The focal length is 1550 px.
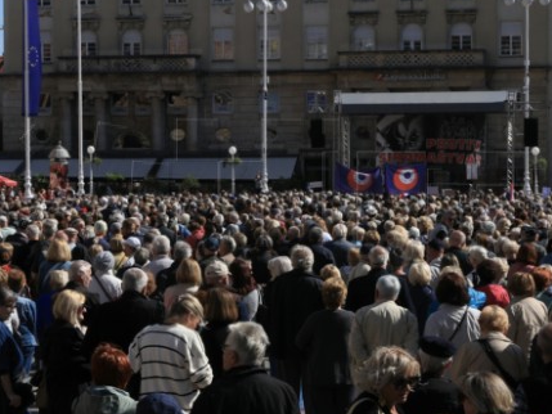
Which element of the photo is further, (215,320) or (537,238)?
(537,238)

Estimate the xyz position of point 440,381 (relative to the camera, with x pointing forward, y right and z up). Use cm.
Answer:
(872, 93, -98)

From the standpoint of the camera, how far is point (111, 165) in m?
77.3

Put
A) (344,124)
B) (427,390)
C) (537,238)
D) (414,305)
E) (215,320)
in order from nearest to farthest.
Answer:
(427,390) < (215,320) < (414,305) < (537,238) < (344,124)

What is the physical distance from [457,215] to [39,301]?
14913 mm

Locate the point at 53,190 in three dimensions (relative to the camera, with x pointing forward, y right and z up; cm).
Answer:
(4548, -656, 47)

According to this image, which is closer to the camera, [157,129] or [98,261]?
[98,261]

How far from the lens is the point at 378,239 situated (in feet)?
62.1

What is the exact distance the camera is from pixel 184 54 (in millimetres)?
79644

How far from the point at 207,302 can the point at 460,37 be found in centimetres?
6922

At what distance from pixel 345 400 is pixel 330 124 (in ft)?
218

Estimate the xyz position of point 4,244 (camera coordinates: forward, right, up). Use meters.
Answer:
(15.45, -2.72, -0.38)

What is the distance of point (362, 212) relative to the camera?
28.6m

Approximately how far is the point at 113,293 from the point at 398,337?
348cm

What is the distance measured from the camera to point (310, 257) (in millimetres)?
14100

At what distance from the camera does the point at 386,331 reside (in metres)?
11.2

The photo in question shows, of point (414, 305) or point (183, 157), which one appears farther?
point (183, 157)

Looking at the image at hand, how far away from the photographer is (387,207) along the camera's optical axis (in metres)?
31.0

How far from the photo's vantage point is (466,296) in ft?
37.4

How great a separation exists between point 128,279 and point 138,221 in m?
10.6

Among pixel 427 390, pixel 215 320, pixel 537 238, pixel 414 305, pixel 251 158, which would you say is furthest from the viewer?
pixel 251 158

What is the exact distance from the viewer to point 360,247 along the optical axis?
17883 mm

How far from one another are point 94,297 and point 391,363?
6248 mm
